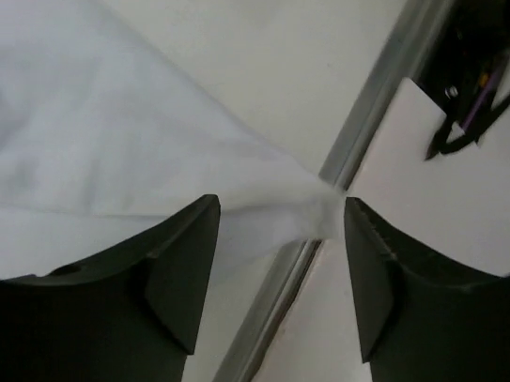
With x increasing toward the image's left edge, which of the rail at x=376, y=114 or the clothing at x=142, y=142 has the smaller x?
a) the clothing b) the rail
b)

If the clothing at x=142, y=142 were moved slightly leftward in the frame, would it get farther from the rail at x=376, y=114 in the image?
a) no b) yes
b)

